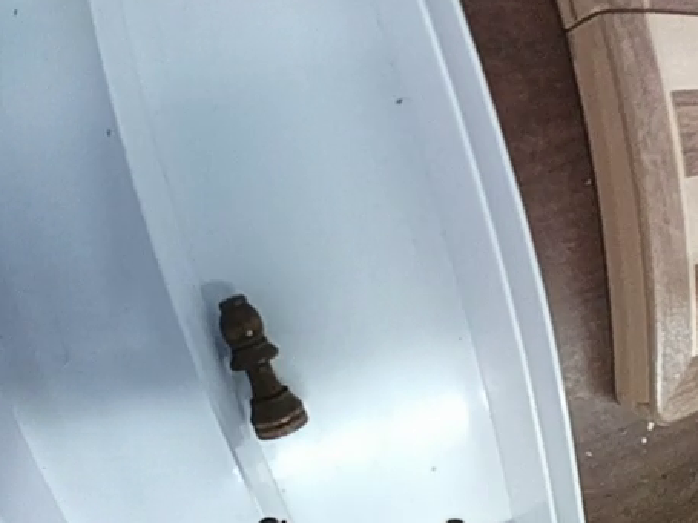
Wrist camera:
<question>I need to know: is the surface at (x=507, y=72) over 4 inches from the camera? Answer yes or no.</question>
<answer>yes</answer>
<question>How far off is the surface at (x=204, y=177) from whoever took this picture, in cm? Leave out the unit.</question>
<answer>14.9</answer>
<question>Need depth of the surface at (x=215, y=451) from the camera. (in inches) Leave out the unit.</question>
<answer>6.1</answer>
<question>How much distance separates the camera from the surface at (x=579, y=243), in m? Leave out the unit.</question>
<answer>0.169</answer>
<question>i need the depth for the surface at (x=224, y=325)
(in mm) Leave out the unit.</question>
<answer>146</answer>
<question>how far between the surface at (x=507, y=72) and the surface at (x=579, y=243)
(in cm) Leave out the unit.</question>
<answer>6.4</answer>
